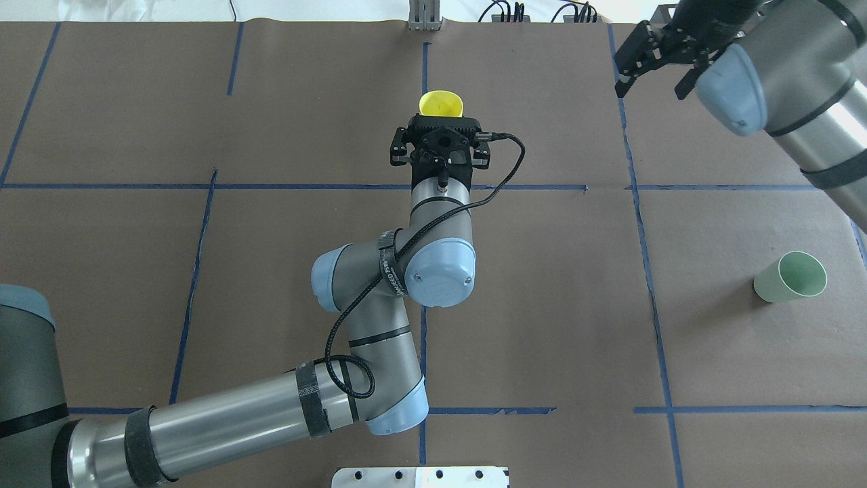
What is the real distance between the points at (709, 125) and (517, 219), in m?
0.444
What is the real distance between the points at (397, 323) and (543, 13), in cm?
97.5
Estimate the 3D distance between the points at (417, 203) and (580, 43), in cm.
68.6
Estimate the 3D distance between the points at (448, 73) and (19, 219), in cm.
85.2
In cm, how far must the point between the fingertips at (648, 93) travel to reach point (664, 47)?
9.4
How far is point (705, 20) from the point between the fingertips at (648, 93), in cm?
14.3
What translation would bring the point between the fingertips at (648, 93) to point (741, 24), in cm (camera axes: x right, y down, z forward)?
4.0, -3.2, -13.4
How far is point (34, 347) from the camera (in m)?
0.472
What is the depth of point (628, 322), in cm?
81.0
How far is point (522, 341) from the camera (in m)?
0.796
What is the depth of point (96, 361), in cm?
77.7
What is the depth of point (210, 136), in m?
0.932
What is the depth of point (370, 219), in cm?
87.6
